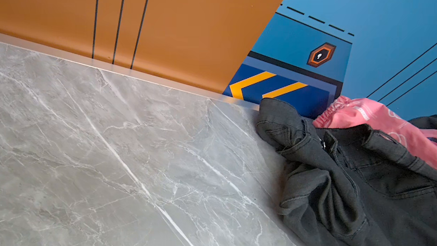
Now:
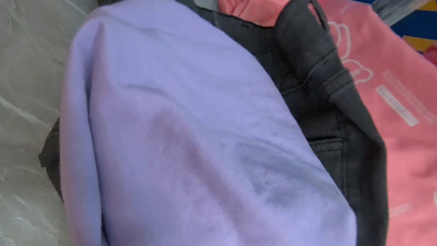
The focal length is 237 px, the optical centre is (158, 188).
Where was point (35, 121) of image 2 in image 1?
[220, 175]
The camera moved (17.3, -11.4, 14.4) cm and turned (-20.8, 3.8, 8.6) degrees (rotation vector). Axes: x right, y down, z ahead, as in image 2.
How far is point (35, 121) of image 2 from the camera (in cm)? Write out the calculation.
In image 1: (220, 175)
Lens distortion: small, but non-square pixels can throw off triangulation
Depth ≈ 21.5 cm
